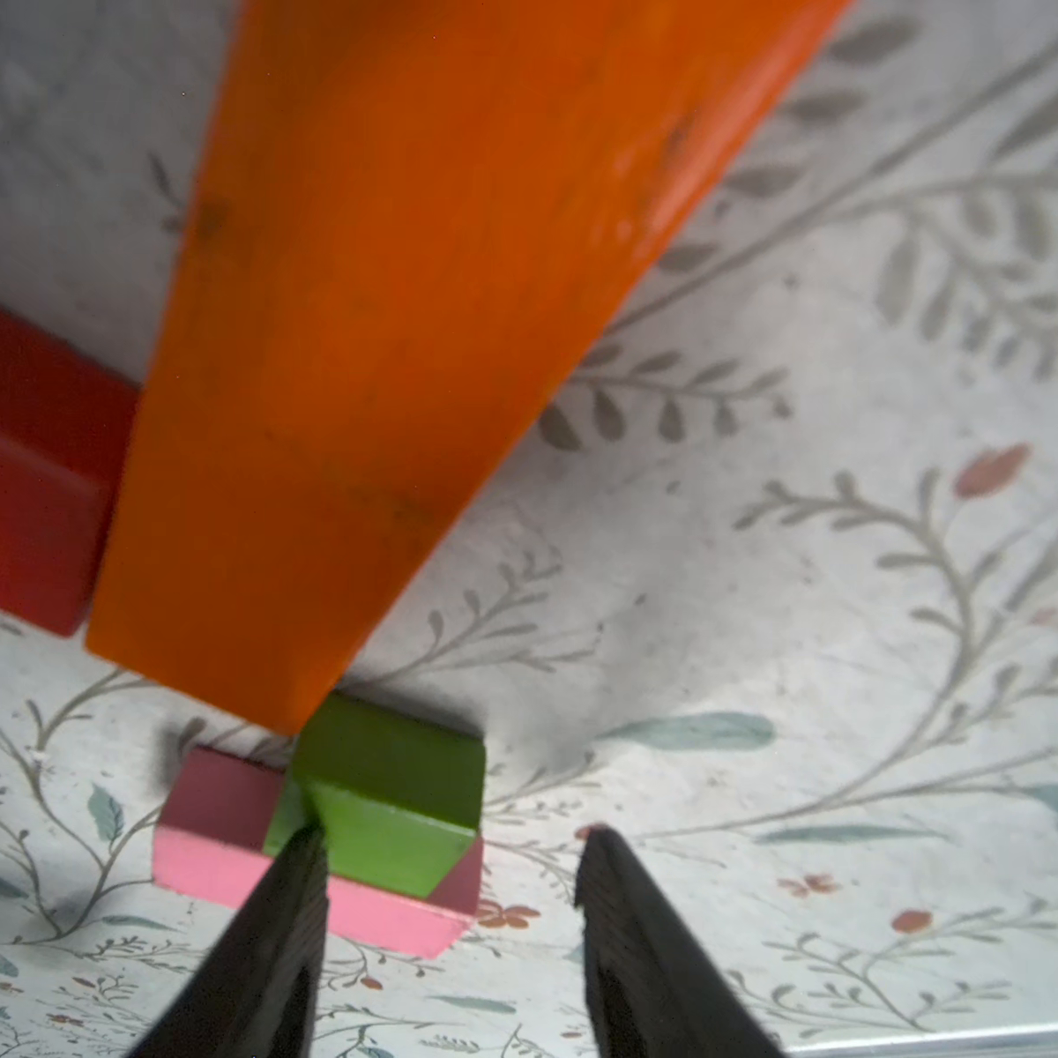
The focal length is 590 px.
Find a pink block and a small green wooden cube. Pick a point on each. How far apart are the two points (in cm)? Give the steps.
Pink block: pixel (211, 831), depth: about 10.6 cm
Small green wooden cube: pixel (387, 777), depth: about 9.1 cm
Offset in the image plane: about 3.7 cm
Depth offset = 10.6 - 9.1 = 1.5 cm
Distance = sqrt(offset in the image plane^2 + depth offset^2) = sqrt(3.7^2 + 1.5^2) = 4.0 cm
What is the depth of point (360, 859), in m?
0.100
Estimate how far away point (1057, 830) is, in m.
0.099
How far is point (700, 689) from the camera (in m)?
0.088
